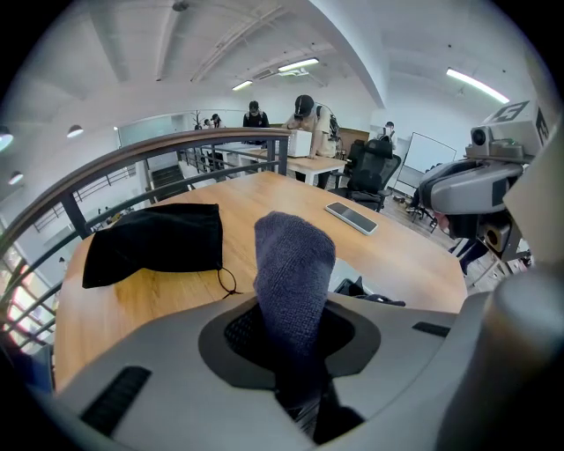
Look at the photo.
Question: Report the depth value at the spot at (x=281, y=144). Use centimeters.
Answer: 86.2 cm

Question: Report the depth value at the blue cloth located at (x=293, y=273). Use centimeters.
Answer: 7.4 cm

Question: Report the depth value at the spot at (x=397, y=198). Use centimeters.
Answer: 250.3 cm

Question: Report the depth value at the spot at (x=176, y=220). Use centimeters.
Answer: 24.4 cm

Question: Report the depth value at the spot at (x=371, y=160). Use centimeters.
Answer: 124.9 cm

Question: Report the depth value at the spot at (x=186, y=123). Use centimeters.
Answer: 337.7 cm

